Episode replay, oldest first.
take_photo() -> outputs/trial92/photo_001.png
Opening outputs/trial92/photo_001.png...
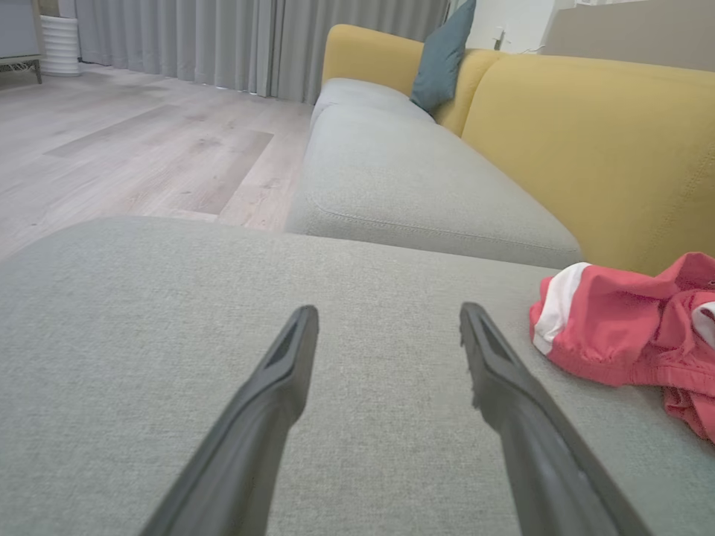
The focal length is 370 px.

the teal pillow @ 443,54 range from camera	1668 millimetres.
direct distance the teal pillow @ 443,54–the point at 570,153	1118 millimetres.
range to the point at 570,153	808 millimetres.
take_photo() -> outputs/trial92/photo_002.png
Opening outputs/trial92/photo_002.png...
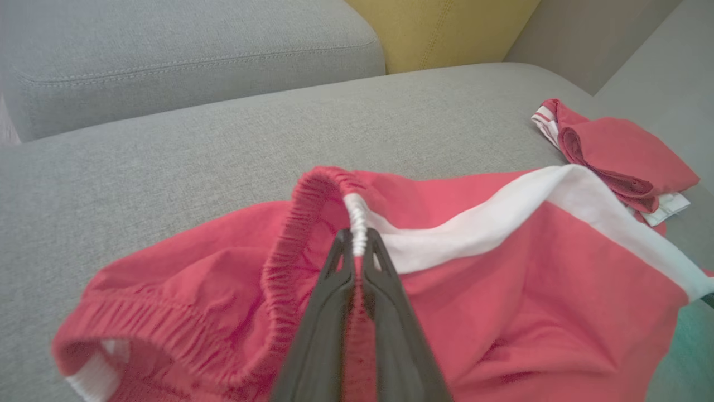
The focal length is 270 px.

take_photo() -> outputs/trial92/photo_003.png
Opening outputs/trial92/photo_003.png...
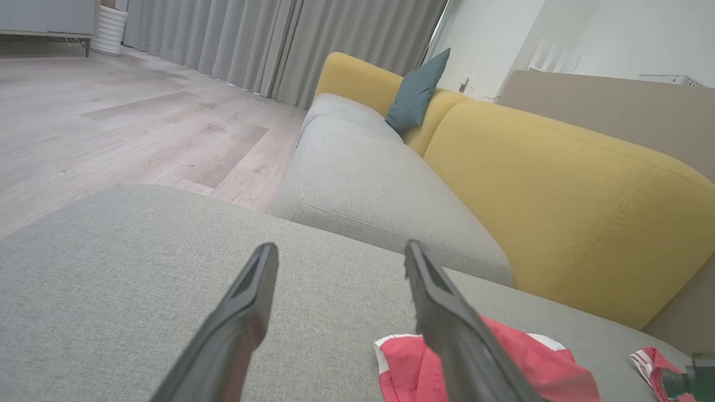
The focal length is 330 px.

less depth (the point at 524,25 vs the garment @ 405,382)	The garment @ 405,382.
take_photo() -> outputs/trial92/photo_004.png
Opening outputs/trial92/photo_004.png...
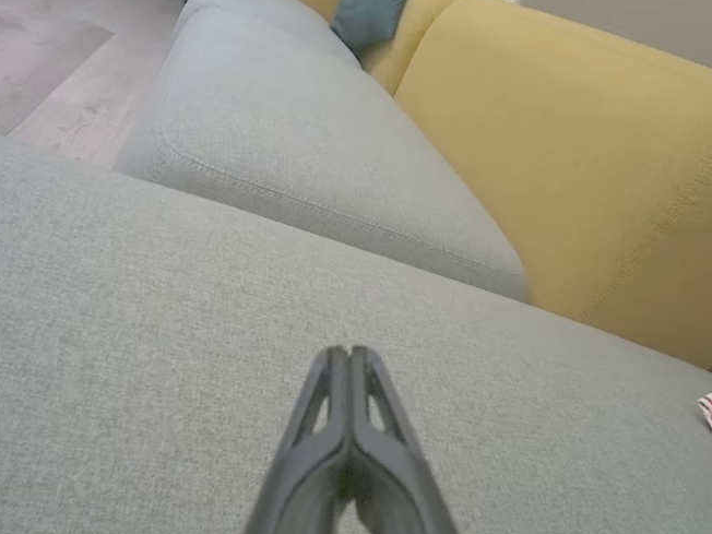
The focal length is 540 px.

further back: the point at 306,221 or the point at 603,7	The point at 603,7.
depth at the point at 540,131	930 millimetres.
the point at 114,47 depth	1942 millimetres.
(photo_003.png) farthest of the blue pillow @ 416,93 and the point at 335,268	The blue pillow @ 416,93.
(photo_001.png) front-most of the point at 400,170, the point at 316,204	The point at 316,204.
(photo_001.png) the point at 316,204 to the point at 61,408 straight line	460 millimetres.
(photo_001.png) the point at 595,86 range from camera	781 millimetres.
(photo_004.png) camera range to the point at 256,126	669 millimetres.
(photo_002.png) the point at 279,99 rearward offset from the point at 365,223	179 millimetres.
